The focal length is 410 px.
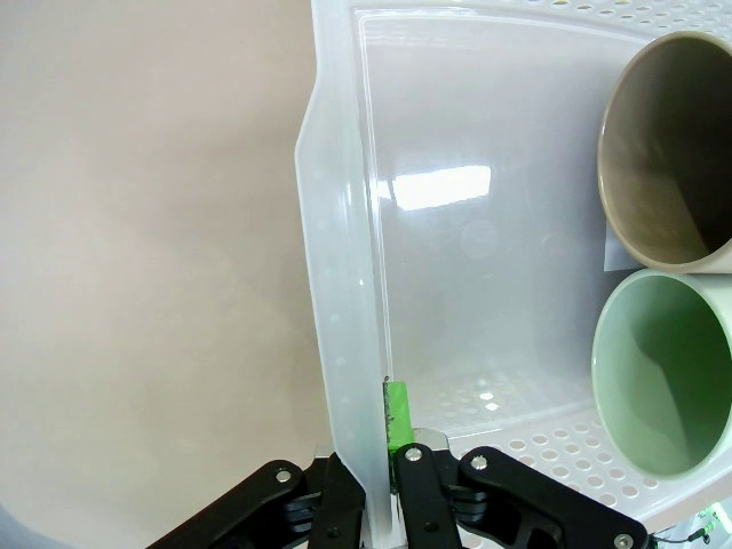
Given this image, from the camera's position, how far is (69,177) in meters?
0.173

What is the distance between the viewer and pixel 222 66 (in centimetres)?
15.8

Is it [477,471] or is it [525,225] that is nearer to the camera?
[477,471]

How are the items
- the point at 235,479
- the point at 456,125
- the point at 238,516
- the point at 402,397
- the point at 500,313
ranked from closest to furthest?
the point at 238,516, the point at 402,397, the point at 456,125, the point at 500,313, the point at 235,479

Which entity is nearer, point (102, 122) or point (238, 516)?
point (238, 516)

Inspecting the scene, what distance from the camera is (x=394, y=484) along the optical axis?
99mm

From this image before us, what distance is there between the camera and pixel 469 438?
20.9 centimetres

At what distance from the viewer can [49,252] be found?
7.27 inches

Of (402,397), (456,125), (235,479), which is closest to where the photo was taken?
(402,397)

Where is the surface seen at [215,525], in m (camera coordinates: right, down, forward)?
(-0.034, 0.055, 0.078)

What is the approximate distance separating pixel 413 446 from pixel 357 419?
0.068 feet

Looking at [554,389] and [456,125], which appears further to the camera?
[554,389]

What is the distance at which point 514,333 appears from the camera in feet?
0.640

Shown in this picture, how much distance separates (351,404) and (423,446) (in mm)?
25

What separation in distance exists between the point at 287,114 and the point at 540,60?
0.365 ft

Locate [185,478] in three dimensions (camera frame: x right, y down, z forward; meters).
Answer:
(-0.115, 0.127, 0.227)

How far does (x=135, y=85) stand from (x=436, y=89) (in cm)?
13.9

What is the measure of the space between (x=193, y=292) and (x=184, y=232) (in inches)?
1.16

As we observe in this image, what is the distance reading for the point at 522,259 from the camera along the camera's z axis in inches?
7.10

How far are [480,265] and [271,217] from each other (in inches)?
3.75

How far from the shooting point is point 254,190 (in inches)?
6.88

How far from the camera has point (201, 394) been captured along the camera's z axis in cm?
20.7

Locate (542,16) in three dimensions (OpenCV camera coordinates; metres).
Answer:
(0.079, -0.117, 0.146)
